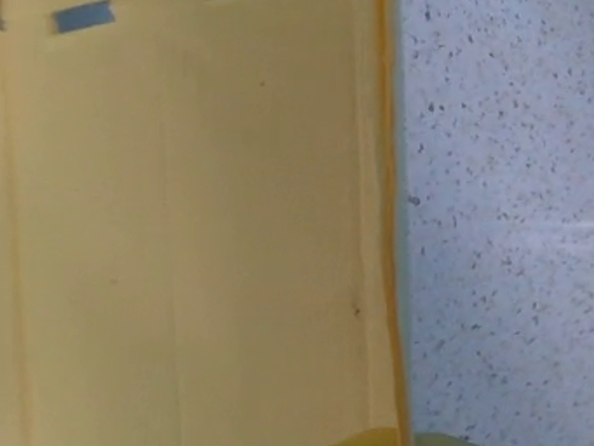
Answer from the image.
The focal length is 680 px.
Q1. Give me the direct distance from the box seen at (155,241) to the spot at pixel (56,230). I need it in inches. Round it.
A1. approximately 1in

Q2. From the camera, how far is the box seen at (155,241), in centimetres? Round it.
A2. approximately 18cm

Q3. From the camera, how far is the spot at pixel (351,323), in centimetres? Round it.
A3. approximately 20cm

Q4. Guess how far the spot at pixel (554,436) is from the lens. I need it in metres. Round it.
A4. approximately 0.32m

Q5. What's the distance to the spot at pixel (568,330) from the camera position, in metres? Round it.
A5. approximately 0.33m

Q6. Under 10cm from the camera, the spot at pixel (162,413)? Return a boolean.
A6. false

